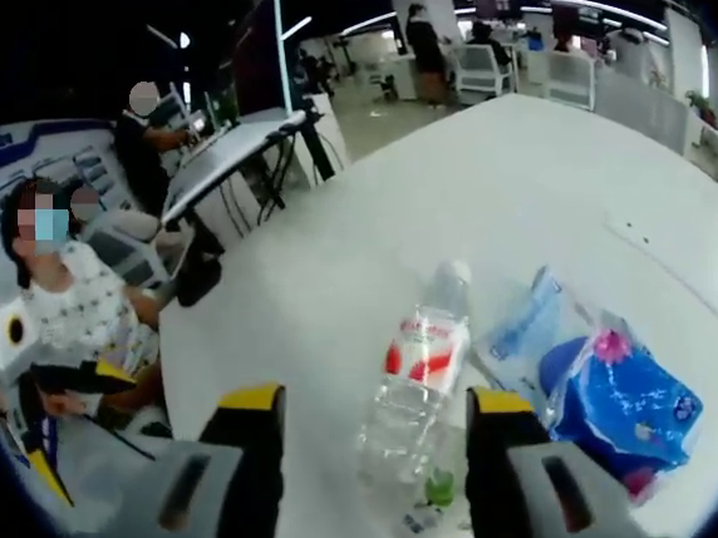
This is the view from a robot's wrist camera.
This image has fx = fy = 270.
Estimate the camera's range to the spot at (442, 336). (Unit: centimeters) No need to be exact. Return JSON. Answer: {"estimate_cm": 16}
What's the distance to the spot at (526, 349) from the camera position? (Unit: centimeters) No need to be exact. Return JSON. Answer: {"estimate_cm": 17}
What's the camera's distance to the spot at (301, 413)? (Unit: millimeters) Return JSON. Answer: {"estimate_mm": 206}
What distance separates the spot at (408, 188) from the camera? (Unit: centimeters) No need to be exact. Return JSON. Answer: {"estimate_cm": 39}
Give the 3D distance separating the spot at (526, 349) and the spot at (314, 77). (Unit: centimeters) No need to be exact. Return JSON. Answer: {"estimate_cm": 599}
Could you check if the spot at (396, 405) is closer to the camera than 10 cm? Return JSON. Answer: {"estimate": false}
